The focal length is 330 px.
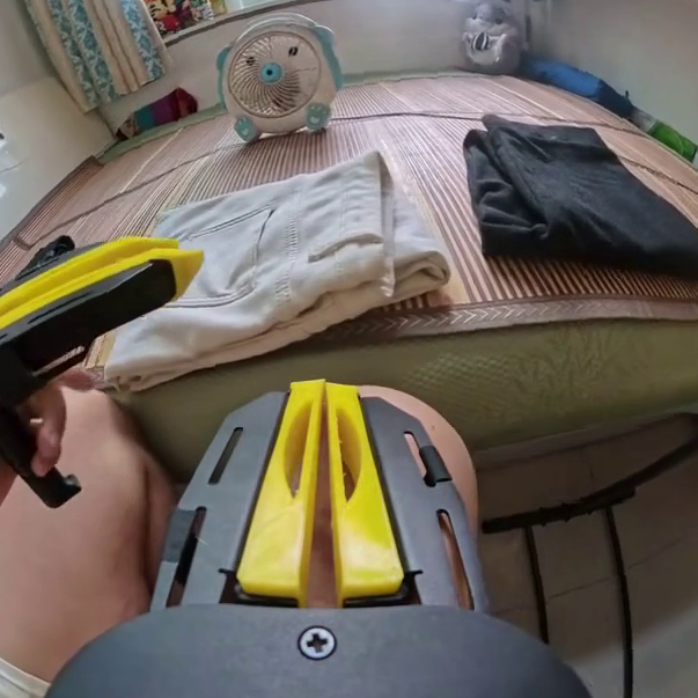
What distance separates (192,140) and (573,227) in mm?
1322

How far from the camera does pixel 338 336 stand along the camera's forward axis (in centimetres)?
34.9

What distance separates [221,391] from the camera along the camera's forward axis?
1.169 feet

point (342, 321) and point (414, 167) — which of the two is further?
point (414, 167)

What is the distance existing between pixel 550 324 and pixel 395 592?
34.5cm

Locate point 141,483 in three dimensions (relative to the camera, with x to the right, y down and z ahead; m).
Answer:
(-0.237, 0.147, 0.302)

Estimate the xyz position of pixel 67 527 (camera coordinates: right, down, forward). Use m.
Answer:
(-0.264, 0.157, 0.200)

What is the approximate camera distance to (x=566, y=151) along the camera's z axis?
0.47 m

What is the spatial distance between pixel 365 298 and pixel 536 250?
0.728 feet

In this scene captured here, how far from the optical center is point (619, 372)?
1.032ft

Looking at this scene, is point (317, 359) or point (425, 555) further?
point (317, 359)

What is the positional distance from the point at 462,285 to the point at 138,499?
0.44 meters

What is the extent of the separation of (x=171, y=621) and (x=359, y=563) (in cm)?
4.0

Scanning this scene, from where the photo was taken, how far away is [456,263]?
1.275 feet

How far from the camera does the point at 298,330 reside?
0.32 metres

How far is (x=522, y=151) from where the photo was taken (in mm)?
458

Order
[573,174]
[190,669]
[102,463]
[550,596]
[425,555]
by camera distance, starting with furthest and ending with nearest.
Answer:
[550,596]
[573,174]
[102,463]
[425,555]
[190,669]

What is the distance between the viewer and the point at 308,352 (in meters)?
0.35

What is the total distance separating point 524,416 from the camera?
0.34 m

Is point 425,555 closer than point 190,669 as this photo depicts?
No

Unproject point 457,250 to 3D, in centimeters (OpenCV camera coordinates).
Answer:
(13.9, -12.8, 40.1)

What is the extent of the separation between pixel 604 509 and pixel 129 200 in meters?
1.57

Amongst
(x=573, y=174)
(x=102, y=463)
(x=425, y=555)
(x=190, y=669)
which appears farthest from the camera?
(x=573, y=174)
